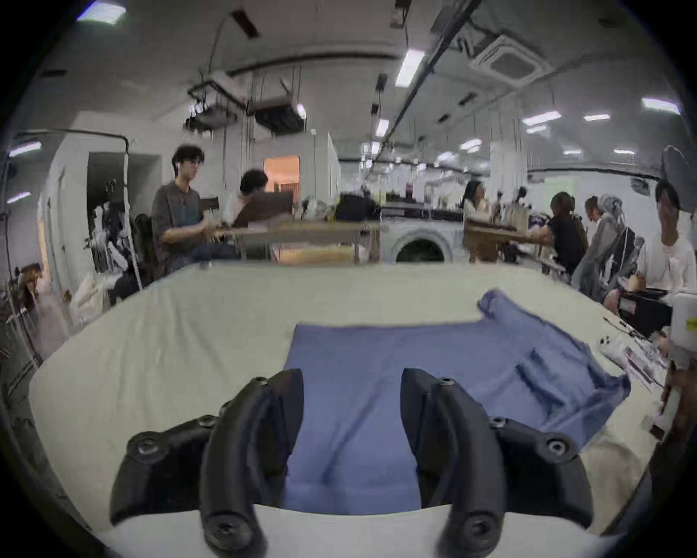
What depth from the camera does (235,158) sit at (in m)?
4.53

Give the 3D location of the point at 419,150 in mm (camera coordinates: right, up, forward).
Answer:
(2814, 5106, 6875)

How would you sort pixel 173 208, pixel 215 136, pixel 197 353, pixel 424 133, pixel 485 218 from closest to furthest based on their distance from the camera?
pixel 197 353
pixel 173 208
pixel 485 218
pixel 215 136
pixel 424 133

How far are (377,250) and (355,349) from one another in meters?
1.01

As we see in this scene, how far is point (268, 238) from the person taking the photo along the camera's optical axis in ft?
3.90

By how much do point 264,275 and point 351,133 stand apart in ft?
25.29

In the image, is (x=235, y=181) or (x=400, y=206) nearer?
(x=400, y=206)

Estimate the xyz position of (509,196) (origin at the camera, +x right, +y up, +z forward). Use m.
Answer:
(4.718, 2.450, 4.556)

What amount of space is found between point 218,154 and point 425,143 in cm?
736.8

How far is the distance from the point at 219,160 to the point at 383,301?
6340 millimetres

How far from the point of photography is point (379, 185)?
23.902 feet

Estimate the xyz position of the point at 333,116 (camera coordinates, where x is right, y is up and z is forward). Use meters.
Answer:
(-0.530, 5.775, 5.831)

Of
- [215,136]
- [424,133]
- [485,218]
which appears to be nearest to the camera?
[485,218]

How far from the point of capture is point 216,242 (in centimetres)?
127.2

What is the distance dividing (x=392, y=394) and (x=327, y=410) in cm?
9.7

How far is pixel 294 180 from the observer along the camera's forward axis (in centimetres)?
556.0

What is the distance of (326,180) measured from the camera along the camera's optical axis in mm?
5591

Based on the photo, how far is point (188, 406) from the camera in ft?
0.68

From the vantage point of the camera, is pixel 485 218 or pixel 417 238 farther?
pixel 485 218

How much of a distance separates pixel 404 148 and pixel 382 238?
7611 mm

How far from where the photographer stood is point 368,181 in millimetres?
7162

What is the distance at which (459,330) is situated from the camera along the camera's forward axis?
1.359 feet
